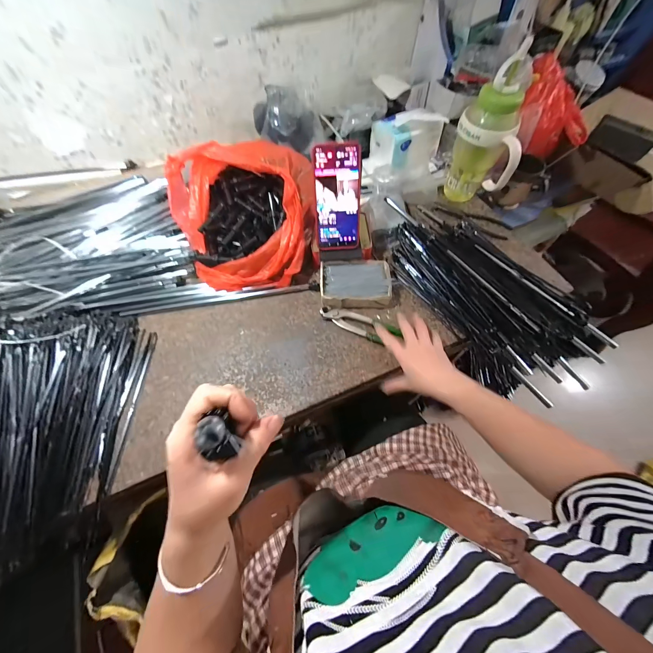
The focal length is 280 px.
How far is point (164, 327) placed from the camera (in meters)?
0.522

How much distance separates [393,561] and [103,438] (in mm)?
443

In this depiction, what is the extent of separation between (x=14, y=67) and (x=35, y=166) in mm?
171

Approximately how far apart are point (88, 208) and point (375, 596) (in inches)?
32.35

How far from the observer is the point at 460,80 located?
2.079 feet

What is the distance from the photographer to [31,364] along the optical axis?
1.375 feet

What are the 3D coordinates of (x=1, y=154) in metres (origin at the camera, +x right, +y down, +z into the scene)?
(-0.625, -0.332, 0.546)

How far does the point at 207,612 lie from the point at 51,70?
2.661ft

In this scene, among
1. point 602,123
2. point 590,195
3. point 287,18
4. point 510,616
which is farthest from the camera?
point 590,195

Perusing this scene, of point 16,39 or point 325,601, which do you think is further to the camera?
point 16,39

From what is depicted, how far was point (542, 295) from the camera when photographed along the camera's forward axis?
496 millimetres

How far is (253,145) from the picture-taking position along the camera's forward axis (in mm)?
552

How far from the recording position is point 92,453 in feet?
1.373

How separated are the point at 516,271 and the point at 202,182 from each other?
1.955ft

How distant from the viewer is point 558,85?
66.6 cm

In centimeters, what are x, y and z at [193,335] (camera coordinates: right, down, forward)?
(-24.0, 1.6, 51.3)

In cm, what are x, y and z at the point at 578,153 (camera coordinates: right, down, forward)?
(71.4, -49.0, 80.5)

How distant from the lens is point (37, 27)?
17.57 inches

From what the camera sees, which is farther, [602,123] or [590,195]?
[590,195]

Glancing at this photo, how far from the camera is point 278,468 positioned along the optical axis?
2.435ft

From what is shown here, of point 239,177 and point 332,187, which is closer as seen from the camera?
point 332,187

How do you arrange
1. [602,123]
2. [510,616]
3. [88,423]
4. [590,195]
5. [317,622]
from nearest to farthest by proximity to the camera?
[510,616] < [317,622] < [88,423] < [602,123] < [590,195]

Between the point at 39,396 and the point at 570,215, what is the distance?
142.9 centimetres
